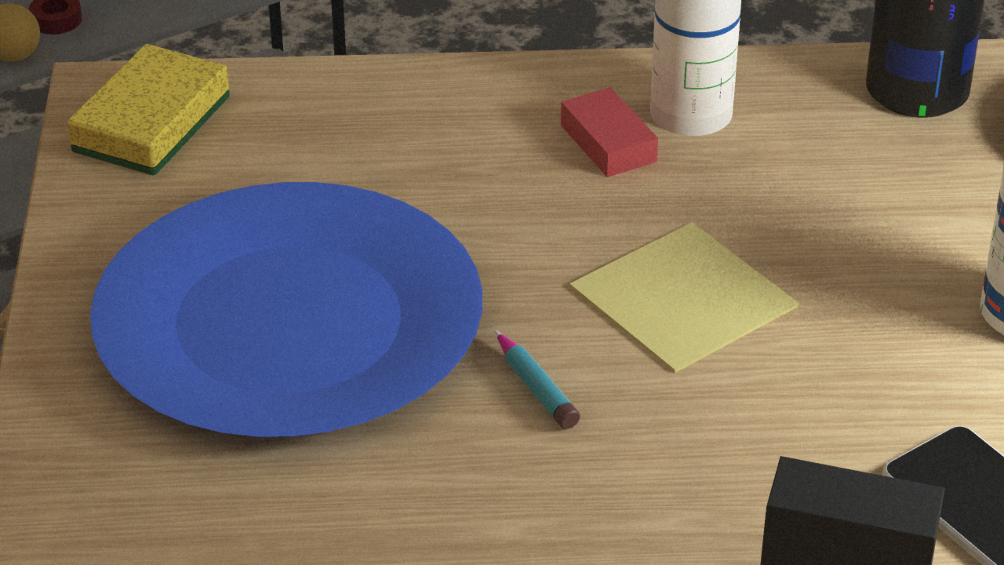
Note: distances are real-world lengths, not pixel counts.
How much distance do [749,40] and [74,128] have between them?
1.911m

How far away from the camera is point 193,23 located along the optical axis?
272.1 centimetres

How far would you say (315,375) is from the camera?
148.5cm

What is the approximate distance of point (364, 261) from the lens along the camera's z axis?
157.1 cm

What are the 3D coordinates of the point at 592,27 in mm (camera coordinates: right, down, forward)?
(134, -378, 3457)

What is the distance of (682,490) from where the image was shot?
1411mm

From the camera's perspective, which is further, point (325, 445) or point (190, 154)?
point (190, 154)

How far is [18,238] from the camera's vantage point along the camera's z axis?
121.12 inches

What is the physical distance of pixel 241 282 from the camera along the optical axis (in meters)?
1.555

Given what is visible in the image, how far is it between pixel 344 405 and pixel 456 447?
2.96 inches

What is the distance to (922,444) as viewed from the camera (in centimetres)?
143.0

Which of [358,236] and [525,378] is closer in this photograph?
[525,378]

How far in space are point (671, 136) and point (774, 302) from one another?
0.196 meters

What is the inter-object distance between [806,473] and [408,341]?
31.7 cm

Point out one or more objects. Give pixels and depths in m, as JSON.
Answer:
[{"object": "tile", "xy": [684, 297], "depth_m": 1.545}, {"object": "marker", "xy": [539, 383], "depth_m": 1.465}]

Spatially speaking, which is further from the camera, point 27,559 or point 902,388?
point 902,388

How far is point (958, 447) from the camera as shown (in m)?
1.428

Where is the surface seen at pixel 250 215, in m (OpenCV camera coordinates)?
(-0.172, -0.046, 1.597)
